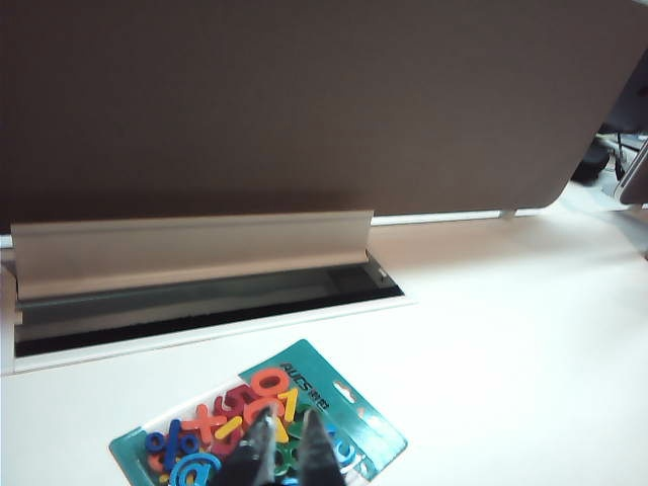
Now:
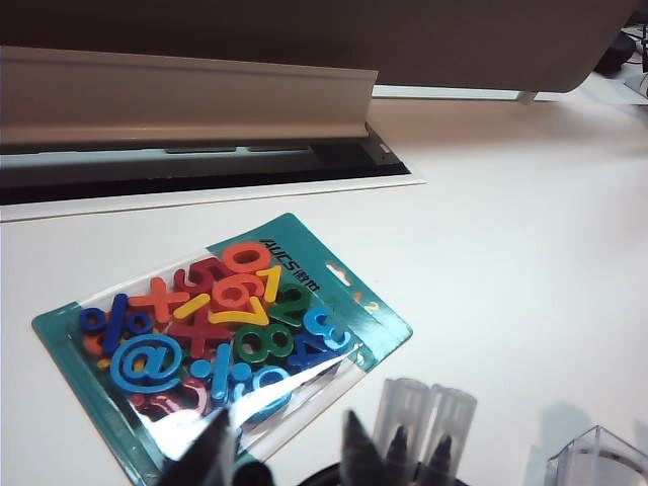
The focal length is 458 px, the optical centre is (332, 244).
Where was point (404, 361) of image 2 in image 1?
[400, 470]
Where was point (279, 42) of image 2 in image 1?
[294, 195]
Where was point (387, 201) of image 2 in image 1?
[385, 322]
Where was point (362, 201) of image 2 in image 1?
[364, 324]
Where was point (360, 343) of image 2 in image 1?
[363, 455]
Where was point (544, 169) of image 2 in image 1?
[524, 282]
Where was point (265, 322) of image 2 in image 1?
[285, 439]
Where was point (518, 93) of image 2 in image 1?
[500, 212]
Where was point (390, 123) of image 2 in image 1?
[387, 248]
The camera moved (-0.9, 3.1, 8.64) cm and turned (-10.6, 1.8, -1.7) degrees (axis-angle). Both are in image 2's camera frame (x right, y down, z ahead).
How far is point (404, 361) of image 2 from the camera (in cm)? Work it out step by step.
Same point in image 1: (400, 470)
Lens distortion: small
With the camera's turn undone = (400, 470) rotated by (10.6, -1.8, 1.7) degrees = (376, 373)
Parallax in x = 376 - 404 = -28 px
Pixels from centre = 376 - 332 = 44 px
Depth = (focal length · move right - pixels from centre · move ahead) / parallax = (458 · (-0.9) - 44 · 8.64) / (-28) = (-412.2 - 380.16) / (-28) = -792.36 / (-28) = 28.3 cm
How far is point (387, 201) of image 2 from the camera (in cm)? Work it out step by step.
Same point in image 1: (385, 322)
Lens distortion: small
With the camera's turn undone = (385, 322) rotated by (10.6, -1.8, 1.7) degrees = (369, 238)
Parallax in y = 238 - 201 = 37 px
Pixels from centre = 238 - 244 = -6 px
Depth = (focal length · move down - pixels from centre · move ahead) / parallax = (458 · 3.1 - (-6) · 8.64) / 37 = (1419.8 - (-51.84)) / 37 = 1471.64 / 37 = 39.8 cm
